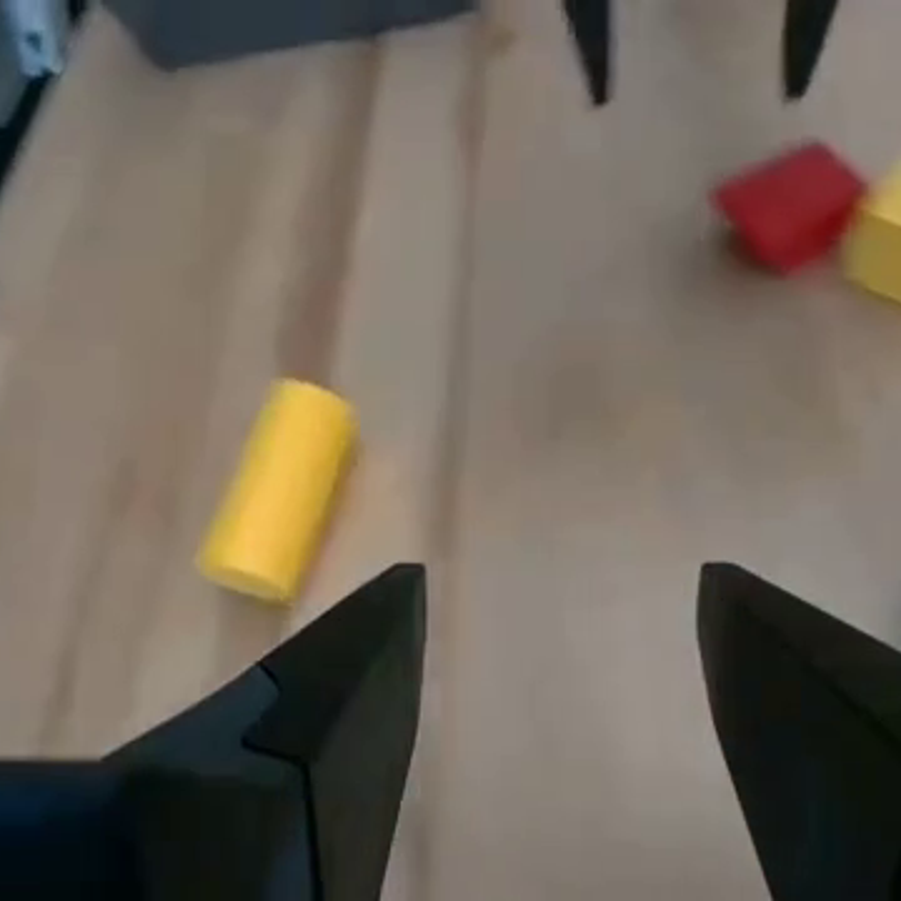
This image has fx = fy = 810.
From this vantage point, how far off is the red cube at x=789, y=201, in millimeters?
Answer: 245 millimeters
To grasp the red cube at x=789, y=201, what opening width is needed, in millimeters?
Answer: 40 millimeters
